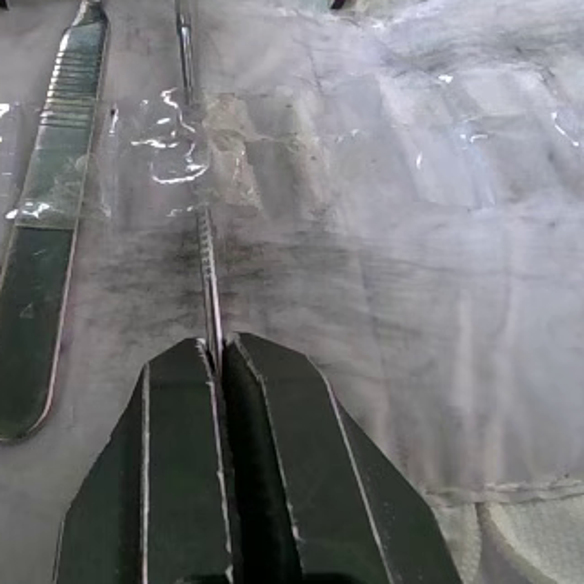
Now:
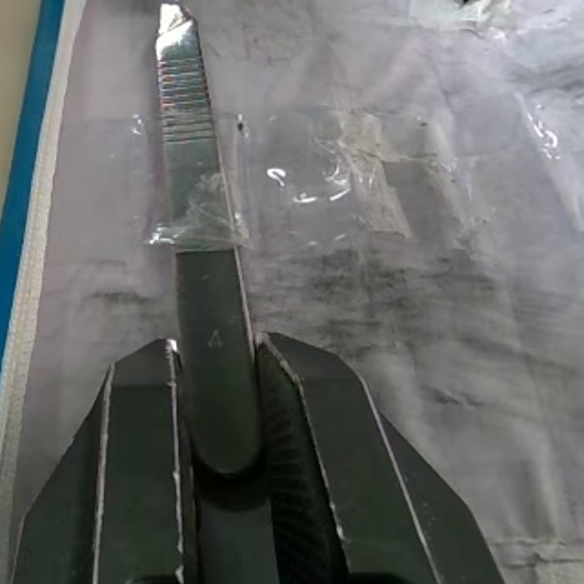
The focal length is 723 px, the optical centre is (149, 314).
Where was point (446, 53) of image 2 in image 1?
[323, 41]
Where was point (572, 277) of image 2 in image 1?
[420, 244]
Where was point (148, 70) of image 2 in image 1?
[31, 60]
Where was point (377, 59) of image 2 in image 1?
[253, 46]
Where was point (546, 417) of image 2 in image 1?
[384, 375]
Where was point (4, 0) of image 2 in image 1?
out of view
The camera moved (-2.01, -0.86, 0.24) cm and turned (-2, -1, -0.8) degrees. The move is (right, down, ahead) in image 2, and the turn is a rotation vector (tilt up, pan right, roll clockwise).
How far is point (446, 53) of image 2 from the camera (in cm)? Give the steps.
Same point in image 1: (323, 41)
Lens distortion: small
Without the rotation = (323, 41) rotated by (2, 1, 0.8) degrees = (343, 13)
Shift in x = 343 - 446 = -103 px
Pixels from centre = 343 - 149 = 194 px
Depth = (focal length * move right - pixels from centre * move ahead) / shift = (723 * (-2.01) - 194 * 0.24) / (-103) = (-1453.23 - 46.56) / (-103) = -1499.79 / (-103) = 14.6 cm
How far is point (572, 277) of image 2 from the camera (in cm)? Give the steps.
Same point in image 1: (420, 244)
Lens distortion: small
Without the rotation = (420, 244) rotated by (2, 1, 0.8) degrees = (437, 222)
Shift in x = 437 - 572 = -135 px
Pixels from centre = 437 - 149 = 288 px
Depth = (focal length * move right - pixels from centre * move ahead) / shift = (723 * (-2.01) - 288 * 0.24) / (-135) = (-1453.23 - 69.12) / (-135) = -1522.35 / (-135) = 11.3 cm
